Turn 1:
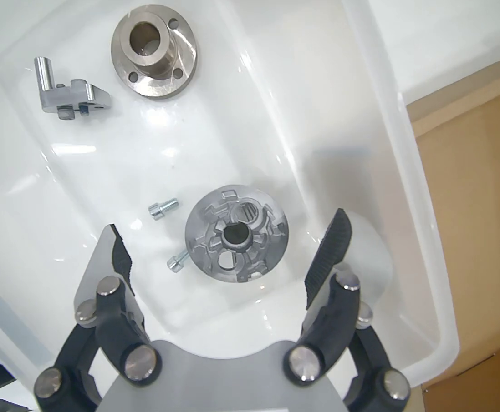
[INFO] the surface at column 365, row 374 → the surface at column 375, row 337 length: 1.3 centimetres
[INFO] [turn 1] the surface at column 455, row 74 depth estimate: 16.5 centimetres
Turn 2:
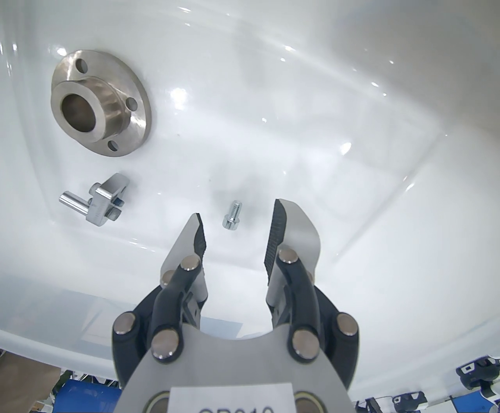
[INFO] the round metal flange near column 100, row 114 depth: 9.3 centimetres
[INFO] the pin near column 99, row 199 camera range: 12.4 centimetres
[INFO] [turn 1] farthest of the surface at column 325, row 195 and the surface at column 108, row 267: the surface at column 325, row 195
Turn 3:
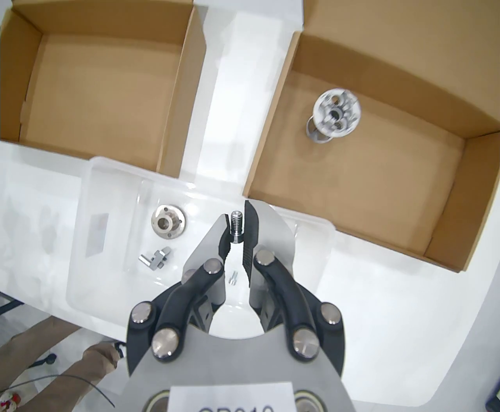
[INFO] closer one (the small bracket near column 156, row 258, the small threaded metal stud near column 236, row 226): the small threaded metal stud
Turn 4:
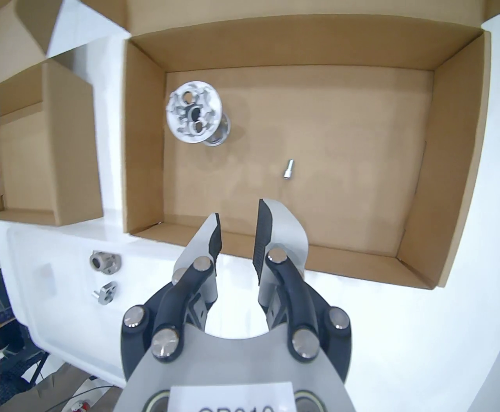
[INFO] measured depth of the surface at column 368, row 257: 20.5 centimetres
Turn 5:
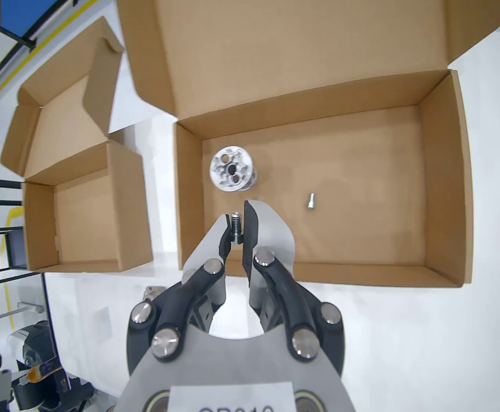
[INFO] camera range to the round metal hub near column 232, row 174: 24.3 centimetres
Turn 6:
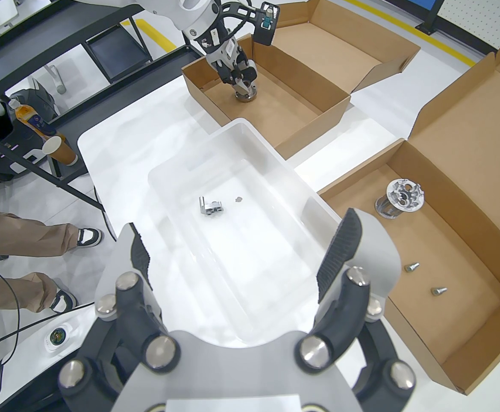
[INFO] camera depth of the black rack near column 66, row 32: 48.8 centimetres
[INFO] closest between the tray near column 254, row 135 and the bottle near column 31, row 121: the tray
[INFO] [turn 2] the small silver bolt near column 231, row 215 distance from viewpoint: 15.2 centimetres
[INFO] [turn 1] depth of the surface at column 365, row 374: 7.1 centimetres
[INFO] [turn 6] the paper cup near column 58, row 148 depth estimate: 69.8 centimetres
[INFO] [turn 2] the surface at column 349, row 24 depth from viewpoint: 8.7 centimetres
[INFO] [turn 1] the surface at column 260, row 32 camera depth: 14.6 centimetres
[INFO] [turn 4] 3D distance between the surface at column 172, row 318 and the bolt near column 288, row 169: 18.9 centimetres
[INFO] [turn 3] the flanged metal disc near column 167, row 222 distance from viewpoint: 29.9 centimetres
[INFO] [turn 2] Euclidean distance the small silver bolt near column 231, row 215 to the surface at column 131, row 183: 8.3 centimetres
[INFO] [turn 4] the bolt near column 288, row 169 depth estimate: 21.8 centimetres
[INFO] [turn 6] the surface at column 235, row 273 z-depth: 35.4 centimetres
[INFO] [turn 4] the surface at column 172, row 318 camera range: 6.3 centimetres
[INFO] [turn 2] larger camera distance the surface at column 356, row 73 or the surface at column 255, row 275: the surface at column 255, row 275
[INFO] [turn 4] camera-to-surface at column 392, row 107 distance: 18.9 centimetres
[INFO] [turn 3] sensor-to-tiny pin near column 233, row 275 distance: 31.7 centimetres
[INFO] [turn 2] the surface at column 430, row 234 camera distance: 16.8 centimetres
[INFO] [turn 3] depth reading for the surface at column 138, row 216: 31.1 centimetres
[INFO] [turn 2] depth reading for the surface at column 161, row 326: 6.1 centimetres
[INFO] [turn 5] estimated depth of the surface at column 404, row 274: 20.5 centimetres
